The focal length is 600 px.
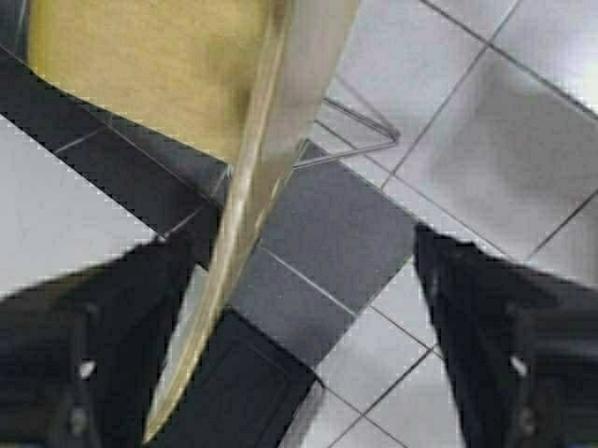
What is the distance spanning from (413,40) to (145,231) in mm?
590

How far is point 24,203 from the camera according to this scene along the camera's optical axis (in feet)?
3.39

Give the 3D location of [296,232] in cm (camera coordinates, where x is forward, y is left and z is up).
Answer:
(127.2, 6.3, -4.8)

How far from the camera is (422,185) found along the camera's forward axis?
1119mm

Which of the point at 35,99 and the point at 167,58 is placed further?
the point at 35,99

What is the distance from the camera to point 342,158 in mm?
1109

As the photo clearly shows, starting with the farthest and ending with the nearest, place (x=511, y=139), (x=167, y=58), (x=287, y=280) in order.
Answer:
1. (x=287, y=280)
2. (x=511, y=139)
3. (x=167, y=58)

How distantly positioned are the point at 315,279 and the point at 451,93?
1.669 ft

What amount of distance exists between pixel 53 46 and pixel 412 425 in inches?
42.67

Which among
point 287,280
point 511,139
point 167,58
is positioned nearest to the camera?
point 167,58

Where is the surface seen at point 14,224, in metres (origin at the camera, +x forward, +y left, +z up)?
(0.991, 0.512, -0.023)

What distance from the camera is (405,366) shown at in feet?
4.34

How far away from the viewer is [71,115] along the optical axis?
4.032 ft

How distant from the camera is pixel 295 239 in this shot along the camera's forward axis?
4.199 feet

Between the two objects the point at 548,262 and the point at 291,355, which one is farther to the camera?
the point at 291,355

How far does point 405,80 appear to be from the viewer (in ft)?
3.42

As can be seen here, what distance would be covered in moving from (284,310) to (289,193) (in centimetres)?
31.4

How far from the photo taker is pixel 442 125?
41.44 inches

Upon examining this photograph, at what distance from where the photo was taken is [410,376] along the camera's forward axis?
52.36 inches

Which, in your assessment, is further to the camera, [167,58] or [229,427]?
[229,427]

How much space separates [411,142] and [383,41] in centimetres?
18.5

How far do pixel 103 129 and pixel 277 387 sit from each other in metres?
0.68

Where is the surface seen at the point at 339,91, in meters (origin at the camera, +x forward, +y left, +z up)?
(1.102, -0.024, 0.217)
